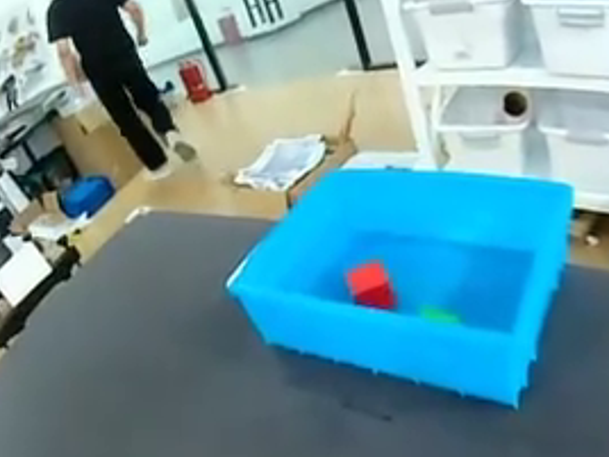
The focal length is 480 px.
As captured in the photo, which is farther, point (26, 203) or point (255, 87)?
point (255, 87)

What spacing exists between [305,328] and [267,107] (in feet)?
10.803

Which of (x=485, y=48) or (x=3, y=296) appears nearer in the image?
(x=485, y=48)

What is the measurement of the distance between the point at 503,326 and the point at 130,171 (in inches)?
135.16

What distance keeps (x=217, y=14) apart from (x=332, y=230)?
4164 millimetres

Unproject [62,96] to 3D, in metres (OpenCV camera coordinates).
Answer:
(-1.909, -1.112, 3.344)

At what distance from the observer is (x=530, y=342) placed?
0.265 m

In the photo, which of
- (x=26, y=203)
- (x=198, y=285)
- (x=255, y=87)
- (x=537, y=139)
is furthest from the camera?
(x=255, y=87)

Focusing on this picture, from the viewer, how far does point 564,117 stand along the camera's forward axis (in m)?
1.312

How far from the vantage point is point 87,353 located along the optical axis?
1.614ft

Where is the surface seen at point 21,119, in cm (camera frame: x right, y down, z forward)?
(-225.1, -97.6, 327.8)

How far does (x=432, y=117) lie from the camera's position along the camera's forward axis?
1572 millimetres

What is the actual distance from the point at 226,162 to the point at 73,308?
2339 mm

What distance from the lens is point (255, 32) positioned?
13.011 feet

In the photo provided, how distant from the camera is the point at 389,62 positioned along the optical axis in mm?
3560

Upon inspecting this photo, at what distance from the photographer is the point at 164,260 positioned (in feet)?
1.926

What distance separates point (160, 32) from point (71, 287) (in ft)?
14.659

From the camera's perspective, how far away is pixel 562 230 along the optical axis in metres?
0.291

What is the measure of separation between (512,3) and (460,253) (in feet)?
3.555

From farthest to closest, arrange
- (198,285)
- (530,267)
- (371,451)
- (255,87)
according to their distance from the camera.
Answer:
(255,87) > (198,285) > (530,267) > (371,451)

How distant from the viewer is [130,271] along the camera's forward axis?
60.0 cm

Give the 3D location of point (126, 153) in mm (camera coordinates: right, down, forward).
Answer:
(-1311, -594, 3350)

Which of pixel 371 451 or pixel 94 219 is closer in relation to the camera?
pixel 371 451
